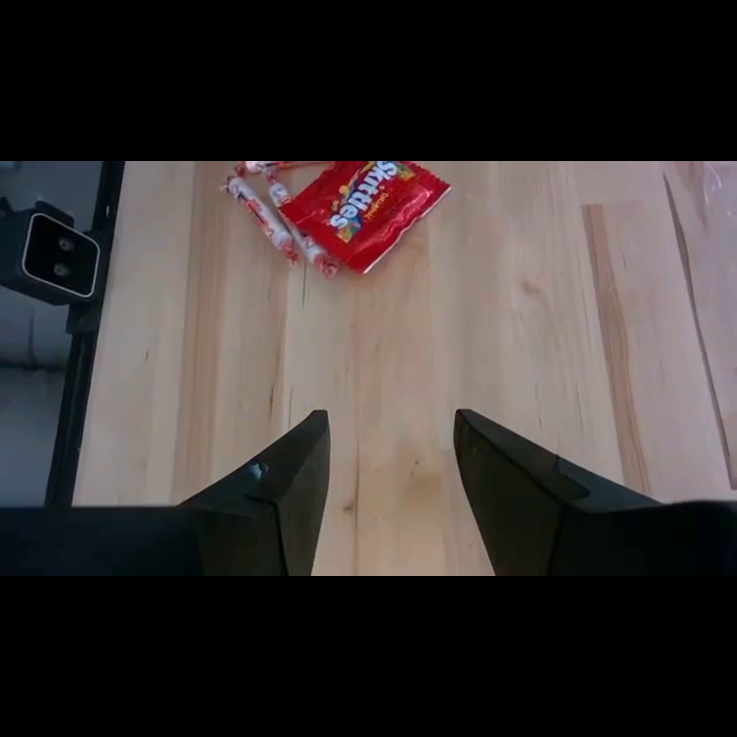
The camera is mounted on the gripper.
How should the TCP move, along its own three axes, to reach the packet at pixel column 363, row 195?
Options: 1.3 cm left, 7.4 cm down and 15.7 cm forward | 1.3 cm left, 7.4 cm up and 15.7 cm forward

1.3 cm left, 7.4 cm up and 15.7 cm forward

